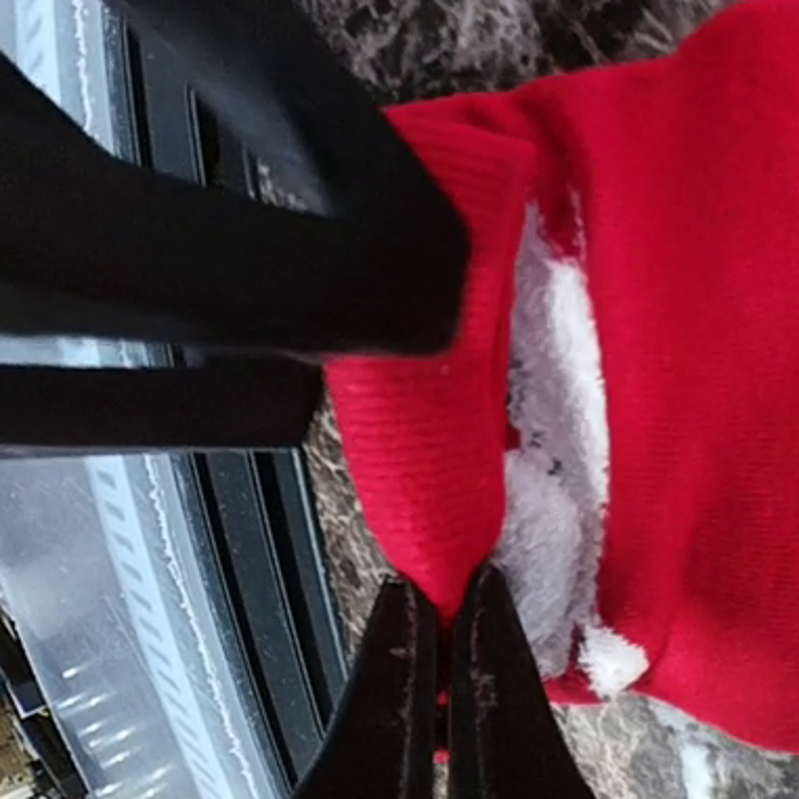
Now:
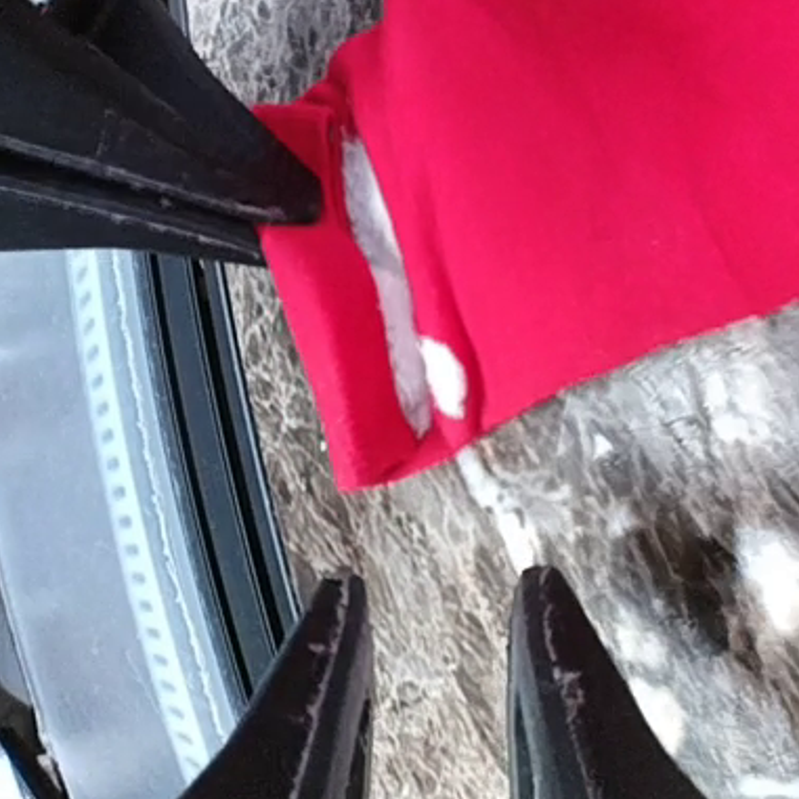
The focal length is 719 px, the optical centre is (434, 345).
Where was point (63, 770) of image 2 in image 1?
[19, 630]
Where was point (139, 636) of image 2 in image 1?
[123, 593]
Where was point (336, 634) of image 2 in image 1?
on the gripper
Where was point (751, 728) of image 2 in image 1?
out of view
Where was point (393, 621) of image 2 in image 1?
hidden
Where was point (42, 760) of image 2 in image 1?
out of view
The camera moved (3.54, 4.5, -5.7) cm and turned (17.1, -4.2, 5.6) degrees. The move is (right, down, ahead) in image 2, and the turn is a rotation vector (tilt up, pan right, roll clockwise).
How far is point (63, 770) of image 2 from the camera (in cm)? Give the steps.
In image 1: (19, 630)
Lens distortion: too large to triangulate
Estimated depth ≈ 47.8 cm
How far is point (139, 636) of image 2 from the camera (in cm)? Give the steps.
In image 1: (123, 593)
Lens distortion: too large to triangulate
Estimated depth ≈ 25.4 cm
